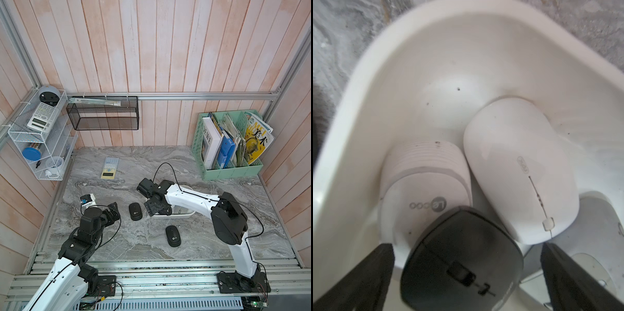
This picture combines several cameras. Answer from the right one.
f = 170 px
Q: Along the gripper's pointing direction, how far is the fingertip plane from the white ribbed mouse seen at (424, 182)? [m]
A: 0.017 m along the approach axis.
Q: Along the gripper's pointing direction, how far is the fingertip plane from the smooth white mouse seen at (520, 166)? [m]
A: 0.035 m along the approach axis.
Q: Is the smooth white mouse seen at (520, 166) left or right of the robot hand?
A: For the smooth white mouse seen at (520, 166), it's right.
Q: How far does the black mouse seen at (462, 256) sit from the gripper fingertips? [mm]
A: About 9 mm.
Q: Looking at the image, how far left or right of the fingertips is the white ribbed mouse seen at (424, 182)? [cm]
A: Probably 2.6 cm left.
